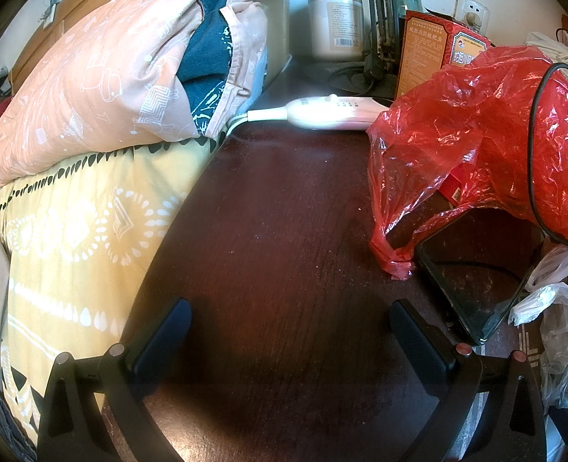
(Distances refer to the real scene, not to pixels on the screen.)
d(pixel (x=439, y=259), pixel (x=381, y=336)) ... 5 cm
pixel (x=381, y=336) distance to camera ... 9 cm
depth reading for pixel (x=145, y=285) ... 12 cm
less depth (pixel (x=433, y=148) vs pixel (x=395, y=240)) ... pixel (x=433, y=148)
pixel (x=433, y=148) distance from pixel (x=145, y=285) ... 16 cm
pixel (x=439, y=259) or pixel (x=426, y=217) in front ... pixel (x=439, y=259)
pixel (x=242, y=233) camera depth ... 13 cm
